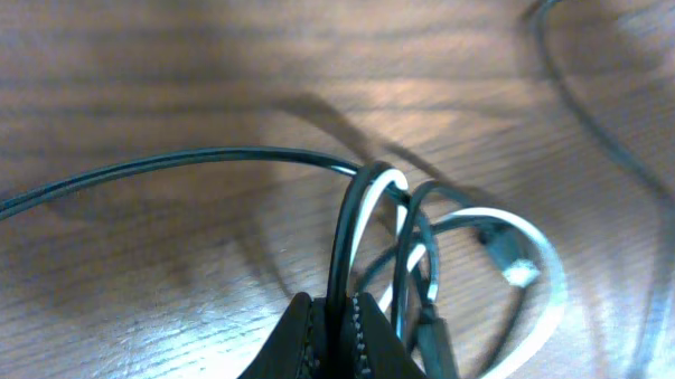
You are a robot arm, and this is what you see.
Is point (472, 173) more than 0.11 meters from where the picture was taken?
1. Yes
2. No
1.
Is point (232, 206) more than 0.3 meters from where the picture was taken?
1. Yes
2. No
2.
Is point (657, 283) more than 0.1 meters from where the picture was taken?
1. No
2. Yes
2.
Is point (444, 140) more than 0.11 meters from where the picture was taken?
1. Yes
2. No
1.
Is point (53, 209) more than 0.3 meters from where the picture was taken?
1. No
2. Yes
1.
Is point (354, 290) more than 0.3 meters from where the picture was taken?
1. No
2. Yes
1.
